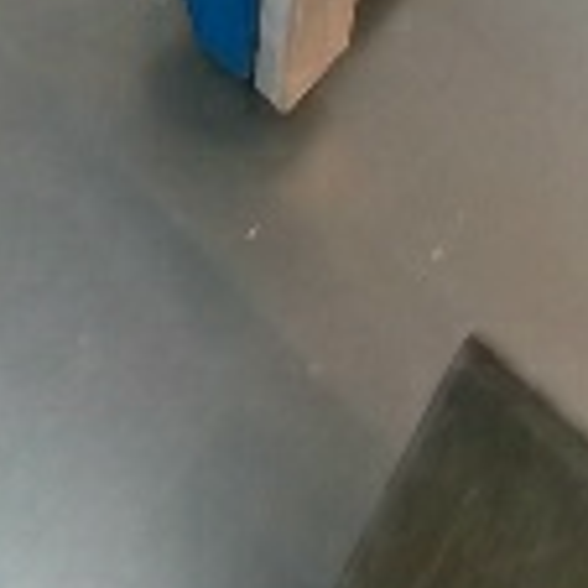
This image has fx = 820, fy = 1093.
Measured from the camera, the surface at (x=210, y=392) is 5.0 inches away.
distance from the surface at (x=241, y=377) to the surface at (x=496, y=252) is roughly 1.9 inches
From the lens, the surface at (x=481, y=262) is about 5.6 inches away.
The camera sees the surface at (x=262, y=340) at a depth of 5.2 inches.
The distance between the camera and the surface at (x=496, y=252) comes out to 5.7 inches.
